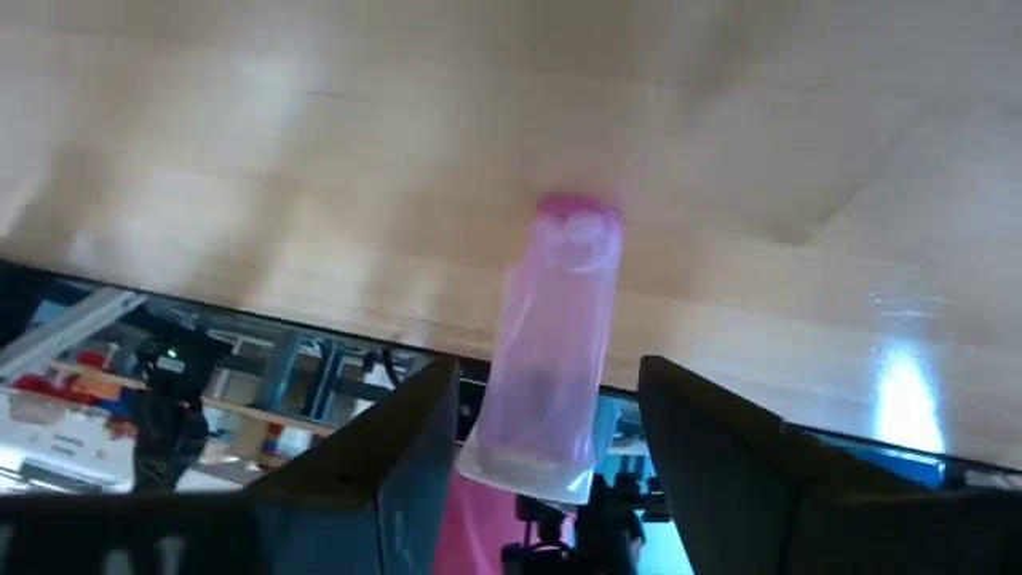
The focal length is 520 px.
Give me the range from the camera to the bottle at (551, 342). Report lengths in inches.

4.5 in

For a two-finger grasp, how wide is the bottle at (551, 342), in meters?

0.025 m

